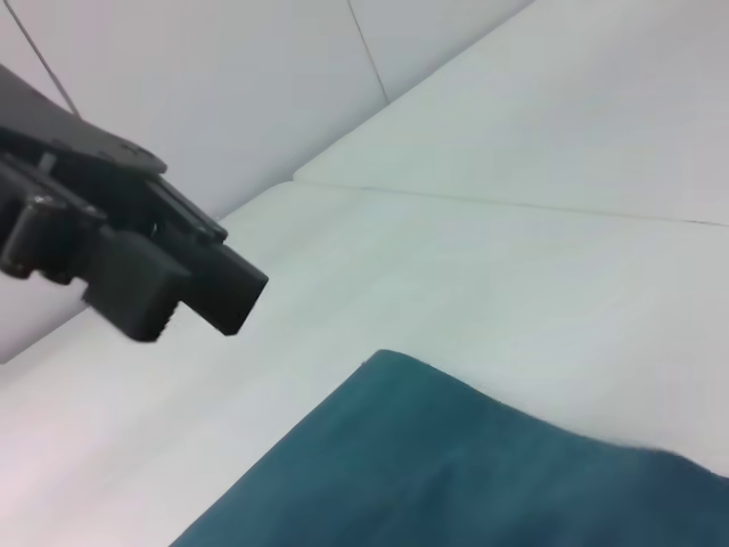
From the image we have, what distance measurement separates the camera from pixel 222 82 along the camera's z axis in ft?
2.813

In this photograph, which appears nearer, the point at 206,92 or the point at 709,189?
the point at 709,189

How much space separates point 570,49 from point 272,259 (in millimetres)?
447

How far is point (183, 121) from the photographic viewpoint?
0.842m

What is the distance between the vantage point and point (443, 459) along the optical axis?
1.150 feet

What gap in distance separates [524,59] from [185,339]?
55.5cm

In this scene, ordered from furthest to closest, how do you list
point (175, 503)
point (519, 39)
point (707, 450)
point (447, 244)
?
point (519, 39), point (447, 244), point (175, 503), point (707, 450)

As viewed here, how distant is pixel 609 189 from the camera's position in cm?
52.3

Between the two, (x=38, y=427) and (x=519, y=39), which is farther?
(x=519, y=39)

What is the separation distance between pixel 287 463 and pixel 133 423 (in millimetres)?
187

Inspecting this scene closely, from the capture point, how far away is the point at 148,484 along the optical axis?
1.493 ft

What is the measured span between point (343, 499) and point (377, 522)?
2.9cm

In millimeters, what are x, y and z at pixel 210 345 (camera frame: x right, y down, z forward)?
(-136, 58, 586)

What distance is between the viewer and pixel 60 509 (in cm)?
47.3

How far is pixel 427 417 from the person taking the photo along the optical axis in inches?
14.92

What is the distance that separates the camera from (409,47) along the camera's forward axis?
3.287 feet

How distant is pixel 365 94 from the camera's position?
3.208 feet

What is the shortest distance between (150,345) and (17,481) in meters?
0.156

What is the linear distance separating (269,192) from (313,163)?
7.1 centimetres

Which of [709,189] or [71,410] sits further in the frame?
[71,410]

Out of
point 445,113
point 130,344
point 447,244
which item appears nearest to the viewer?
point 447,244

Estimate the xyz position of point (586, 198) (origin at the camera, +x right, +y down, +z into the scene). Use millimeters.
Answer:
(164, -60, 529)

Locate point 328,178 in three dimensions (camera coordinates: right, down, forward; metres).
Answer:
(-0.051, -0.119, 0.828)
